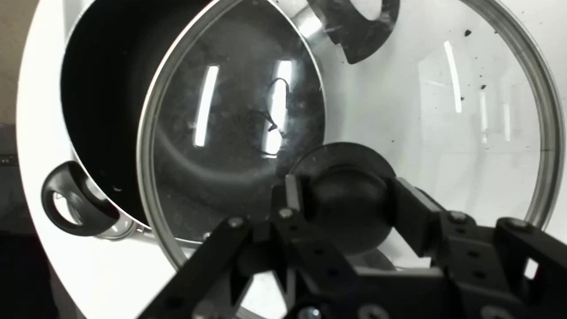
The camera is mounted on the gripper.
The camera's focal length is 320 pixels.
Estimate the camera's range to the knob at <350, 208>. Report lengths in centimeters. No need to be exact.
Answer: Somewhere near 15 centimeters.
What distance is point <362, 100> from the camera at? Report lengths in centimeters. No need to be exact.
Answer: Roughly 36 centimeters from the viewpoint.
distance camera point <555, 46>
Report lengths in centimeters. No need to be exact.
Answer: About 31 centimeters.
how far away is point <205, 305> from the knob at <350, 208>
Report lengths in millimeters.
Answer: I'd say 87 millimeters.
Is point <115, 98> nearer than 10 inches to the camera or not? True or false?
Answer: false
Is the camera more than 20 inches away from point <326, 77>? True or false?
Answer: false
